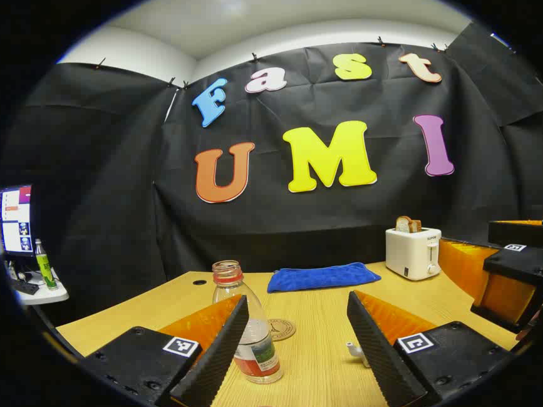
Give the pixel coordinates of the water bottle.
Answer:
(248, 325)

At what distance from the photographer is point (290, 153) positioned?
0.768 m

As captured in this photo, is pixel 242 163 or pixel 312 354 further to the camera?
pixel 242 163

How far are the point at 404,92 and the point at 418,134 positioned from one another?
10.31 inches

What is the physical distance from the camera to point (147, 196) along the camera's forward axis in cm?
86.4

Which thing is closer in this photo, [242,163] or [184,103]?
[242,163]

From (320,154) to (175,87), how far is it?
1.121 m

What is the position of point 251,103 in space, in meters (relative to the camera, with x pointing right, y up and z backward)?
(-0.112, 0.541, -0.848)

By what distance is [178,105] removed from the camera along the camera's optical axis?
38.75 inches

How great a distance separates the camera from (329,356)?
20.6cm

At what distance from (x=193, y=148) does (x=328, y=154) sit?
63.4 cm

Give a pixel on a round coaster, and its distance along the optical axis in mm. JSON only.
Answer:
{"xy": [280, 329], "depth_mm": 303}

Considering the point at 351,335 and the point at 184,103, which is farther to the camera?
the point at 184,103

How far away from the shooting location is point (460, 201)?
54.8 centimetres

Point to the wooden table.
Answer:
(320, 372)

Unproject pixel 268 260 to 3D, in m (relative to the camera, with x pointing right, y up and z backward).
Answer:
(-0.014, -0.245, -0.738)

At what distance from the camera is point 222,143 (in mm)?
859

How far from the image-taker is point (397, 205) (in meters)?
0.639

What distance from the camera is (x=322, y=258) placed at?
0.699 m

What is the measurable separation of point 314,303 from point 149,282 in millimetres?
797
